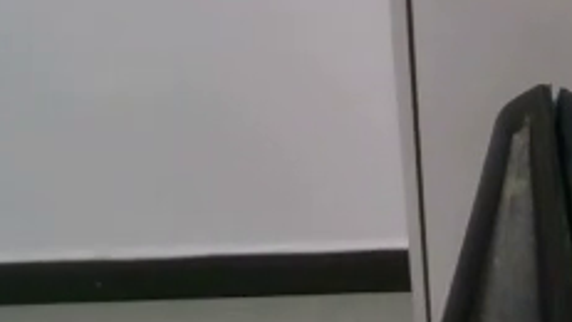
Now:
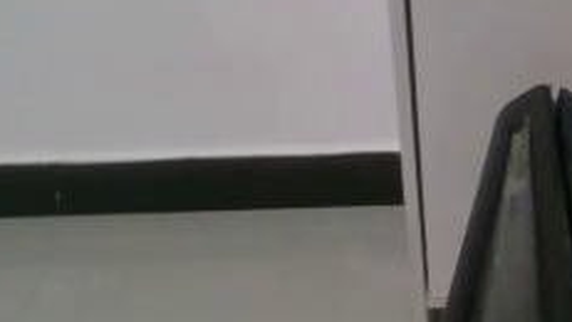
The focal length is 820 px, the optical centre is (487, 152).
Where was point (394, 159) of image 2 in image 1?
[403, 252]
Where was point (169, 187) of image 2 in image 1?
[201, 278]
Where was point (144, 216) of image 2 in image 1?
[177, 302]
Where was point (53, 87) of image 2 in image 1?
[99, 197]
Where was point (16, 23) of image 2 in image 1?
[68, 146]
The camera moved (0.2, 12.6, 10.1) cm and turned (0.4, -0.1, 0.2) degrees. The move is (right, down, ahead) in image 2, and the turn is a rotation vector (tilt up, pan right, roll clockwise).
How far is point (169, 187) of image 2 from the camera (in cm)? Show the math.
Match in image 1: (201, 278)
Lens distortion: small
Corrected for the turn = (201, 278) rotated by (-0.4, 0.1, -0.2) degrees = (203, 285)
Shift in y = 285 - 187 = 98 px
Pixels from centre = 285 - 152 = 133 px
Depth = (focal length * move down - pixels from centre * move ahead) / shift = (820 * 12.6 - 133 * 10.1) / 98 = (10332 - 1343.3) / 98 = 8988.7 / 98 = 91.7 cm
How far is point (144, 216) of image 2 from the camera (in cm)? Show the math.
Match in image 1: (177, 302)
Lens distortion: small
Corrected for the turn = (177, 302) rotated by (-0.4, 0.1, -0.2) degrees = (179, 309)
Shift in y = 309 - 216 = 93 px
Pixels from centre = 309 - 152 = 157 px
Depth = (focal length * move down - pixels from centre * move ahead) / shift = (820 * 12.6 - 157 * 10.1) / 93 = (10332 - 1585.7) / 93 = 8746.3 / 93 = 94.0 cm
